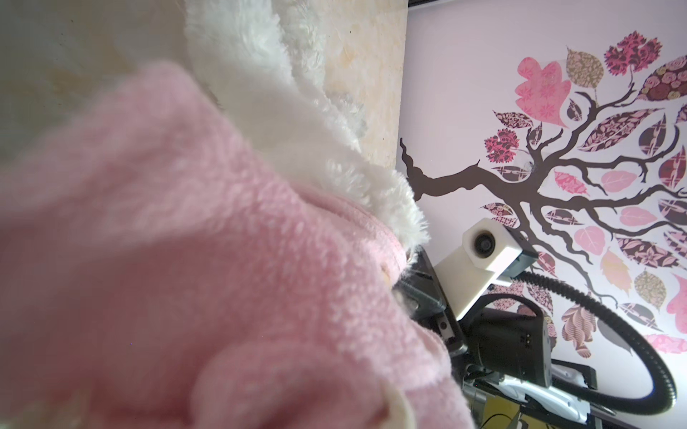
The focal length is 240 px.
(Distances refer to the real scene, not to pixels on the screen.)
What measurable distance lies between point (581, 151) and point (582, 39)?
241mm

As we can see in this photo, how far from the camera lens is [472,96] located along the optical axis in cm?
66.9

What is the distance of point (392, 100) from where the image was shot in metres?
0.63

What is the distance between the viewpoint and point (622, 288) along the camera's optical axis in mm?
561

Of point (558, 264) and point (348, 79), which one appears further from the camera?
point (558, 264)

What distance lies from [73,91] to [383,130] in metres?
0.53

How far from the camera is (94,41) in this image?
146mm

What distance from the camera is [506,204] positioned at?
65.4cm

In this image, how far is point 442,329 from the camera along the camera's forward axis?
20.8 centimetres

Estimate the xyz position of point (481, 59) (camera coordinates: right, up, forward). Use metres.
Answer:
(0.363, 0.367, 0.651)

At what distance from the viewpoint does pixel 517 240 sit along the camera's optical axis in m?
0.19

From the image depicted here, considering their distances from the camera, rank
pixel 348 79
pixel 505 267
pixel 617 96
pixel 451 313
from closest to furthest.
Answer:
1. pixel 505 267
2. pixel 451 313
3. pixel 348 79
4. pixel 617 96

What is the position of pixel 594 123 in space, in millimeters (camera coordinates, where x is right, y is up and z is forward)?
(575, 175, 557)

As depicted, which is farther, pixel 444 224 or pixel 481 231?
pixel 444 224

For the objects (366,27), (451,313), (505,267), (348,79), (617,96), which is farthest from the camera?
(617,96)

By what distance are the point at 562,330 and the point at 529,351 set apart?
1.949 feet

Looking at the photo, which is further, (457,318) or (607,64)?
(607,64)

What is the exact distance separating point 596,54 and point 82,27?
859 mm

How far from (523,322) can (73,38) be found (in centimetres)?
39.1

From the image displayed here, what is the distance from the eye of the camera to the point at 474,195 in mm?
689

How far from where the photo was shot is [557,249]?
0.61 m

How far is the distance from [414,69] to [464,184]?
1.184 ft

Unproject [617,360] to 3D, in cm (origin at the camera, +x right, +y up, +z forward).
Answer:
(65.1, -35.5, 58.0)
